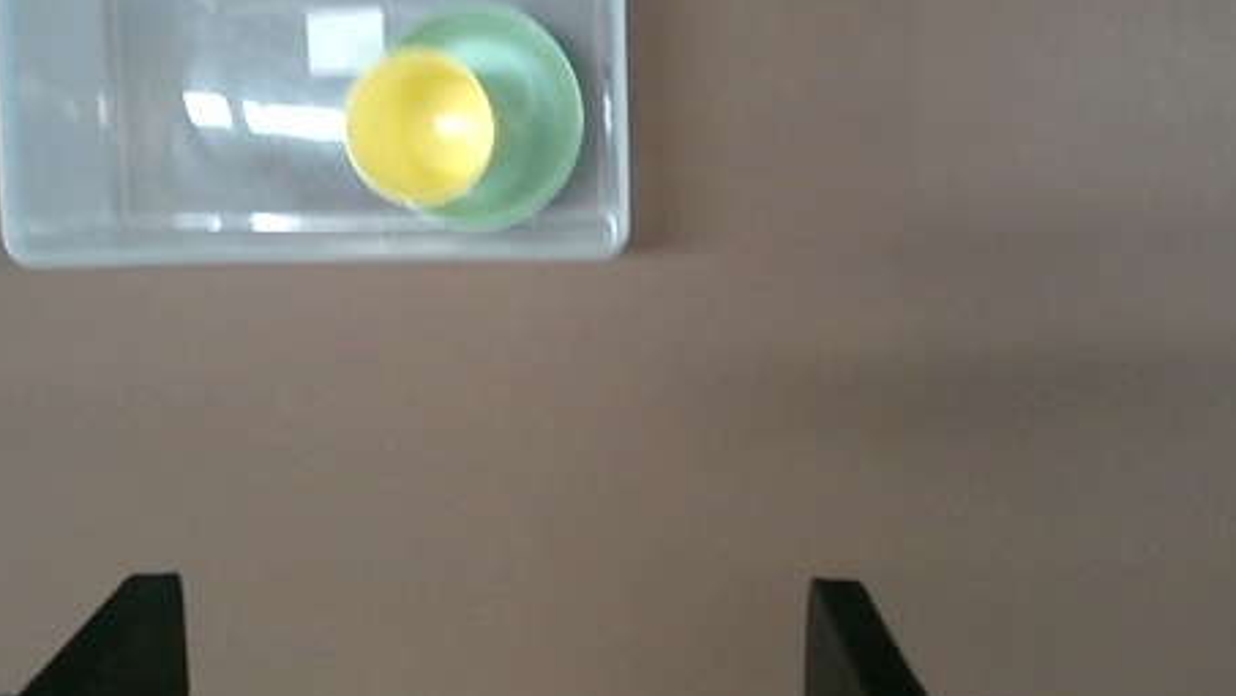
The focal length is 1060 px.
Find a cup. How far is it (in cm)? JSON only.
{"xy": [421, 124], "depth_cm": 50.6}
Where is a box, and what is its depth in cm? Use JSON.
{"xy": [53, 15], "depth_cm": 58.3}
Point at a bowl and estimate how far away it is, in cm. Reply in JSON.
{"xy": [536, 107], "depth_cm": 55.4}
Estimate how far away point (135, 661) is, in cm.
13.4
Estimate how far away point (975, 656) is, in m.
0.617
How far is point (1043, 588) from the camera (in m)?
0.611
